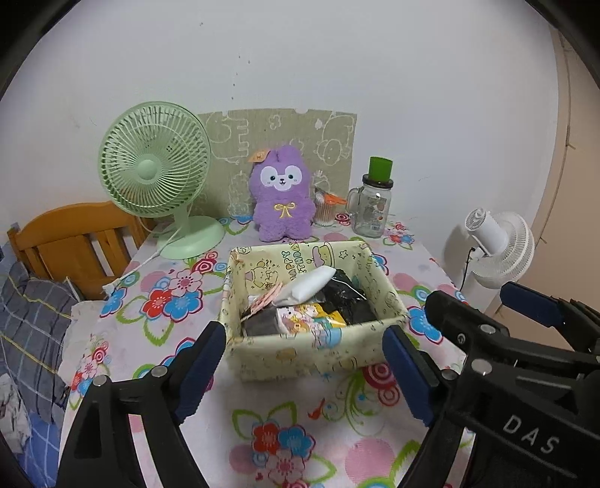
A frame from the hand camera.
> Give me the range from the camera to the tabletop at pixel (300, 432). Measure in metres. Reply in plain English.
The camera sees the tabletop at pixel (300, 432) at a depth of 0.208 m.
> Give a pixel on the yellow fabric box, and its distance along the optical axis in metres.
(311, 349), 0.209 m
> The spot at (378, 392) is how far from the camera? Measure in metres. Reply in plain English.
In this image, the depth of the spot at (378, 392) is roughly 0.248 m.
